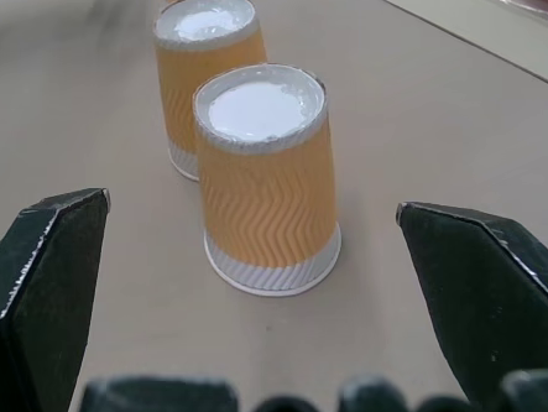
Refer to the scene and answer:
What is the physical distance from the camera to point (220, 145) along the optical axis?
188mm

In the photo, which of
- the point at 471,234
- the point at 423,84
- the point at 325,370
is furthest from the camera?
the point at 423,84

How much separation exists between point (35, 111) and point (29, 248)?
33.7 centimetres

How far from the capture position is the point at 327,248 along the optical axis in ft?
0.77

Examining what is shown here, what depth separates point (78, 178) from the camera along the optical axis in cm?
30.5

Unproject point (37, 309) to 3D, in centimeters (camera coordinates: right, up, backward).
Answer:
(-3.1, -1.4, -6.3)

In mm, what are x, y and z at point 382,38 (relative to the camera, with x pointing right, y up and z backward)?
(87, 135, -399)

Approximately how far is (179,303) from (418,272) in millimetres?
163

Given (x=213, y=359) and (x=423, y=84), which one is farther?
(x=423, y=84)

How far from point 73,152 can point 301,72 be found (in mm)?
190

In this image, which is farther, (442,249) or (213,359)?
(213,359)

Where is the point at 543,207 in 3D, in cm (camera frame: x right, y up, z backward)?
(14.1, 0.0, -27.3)

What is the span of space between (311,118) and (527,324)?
0.13 meters

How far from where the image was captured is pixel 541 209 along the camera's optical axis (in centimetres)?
27.2

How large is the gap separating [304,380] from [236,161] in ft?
0.33

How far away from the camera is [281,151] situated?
186 mm

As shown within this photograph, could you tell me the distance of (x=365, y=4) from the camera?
17.34 inches

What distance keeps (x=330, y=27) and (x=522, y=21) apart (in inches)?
5.79

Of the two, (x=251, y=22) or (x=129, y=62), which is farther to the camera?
(x=129, y=62)

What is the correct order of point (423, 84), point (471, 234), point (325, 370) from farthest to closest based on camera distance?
point (423, 84)
point (325, 370)
point (471, 234)

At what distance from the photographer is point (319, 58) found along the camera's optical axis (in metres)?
0.39

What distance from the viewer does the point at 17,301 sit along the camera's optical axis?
0.190 feet

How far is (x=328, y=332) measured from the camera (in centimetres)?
23.2
